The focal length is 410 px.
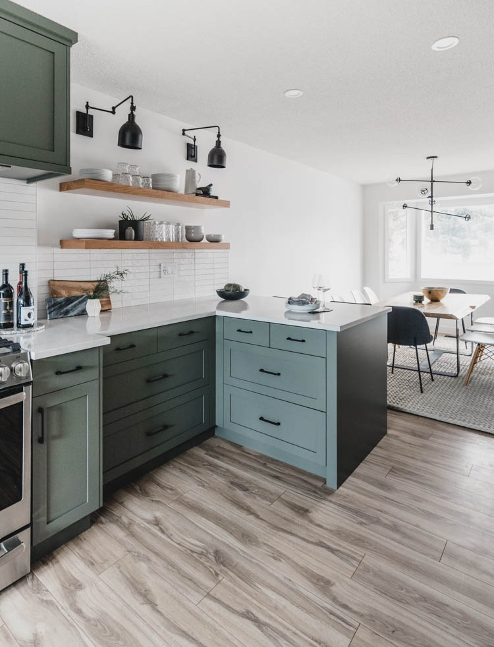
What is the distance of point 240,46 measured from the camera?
87.7 inches

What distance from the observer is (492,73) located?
8.50ft

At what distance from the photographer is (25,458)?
1.58 metres

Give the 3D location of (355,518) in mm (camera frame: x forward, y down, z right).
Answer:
(2006, 949, 529)

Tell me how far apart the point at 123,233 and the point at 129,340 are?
0.94m

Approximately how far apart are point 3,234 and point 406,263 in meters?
6.05

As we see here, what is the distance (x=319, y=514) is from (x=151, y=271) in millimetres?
2064

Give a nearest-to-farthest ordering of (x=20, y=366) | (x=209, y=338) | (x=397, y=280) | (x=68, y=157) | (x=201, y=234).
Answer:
(x=20, y=366) < (x=68, y=157) < (x=209, y=338) < (x=201, y=234) < (x=397, y=280)

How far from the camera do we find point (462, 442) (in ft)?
9.21

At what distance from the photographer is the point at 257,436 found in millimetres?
2570

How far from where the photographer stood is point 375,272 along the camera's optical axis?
6.82 metres

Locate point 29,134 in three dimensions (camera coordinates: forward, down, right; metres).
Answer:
(1.96, -0.90, -1.04)

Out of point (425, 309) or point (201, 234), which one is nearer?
point (201, 234)

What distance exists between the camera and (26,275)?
2.12 metres

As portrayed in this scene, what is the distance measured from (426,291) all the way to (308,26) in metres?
3.28

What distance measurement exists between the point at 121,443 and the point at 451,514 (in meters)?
1.71

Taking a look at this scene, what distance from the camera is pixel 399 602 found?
1514mm

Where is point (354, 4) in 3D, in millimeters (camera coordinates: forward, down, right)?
(1863, -1446, 485)

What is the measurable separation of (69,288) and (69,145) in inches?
32.6

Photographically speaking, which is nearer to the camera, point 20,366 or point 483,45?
point 20,366

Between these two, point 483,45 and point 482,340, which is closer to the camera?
point 483,45

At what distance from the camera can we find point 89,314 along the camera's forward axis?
253cm

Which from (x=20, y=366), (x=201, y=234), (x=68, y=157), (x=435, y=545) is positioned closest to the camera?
(x=20, y=366)
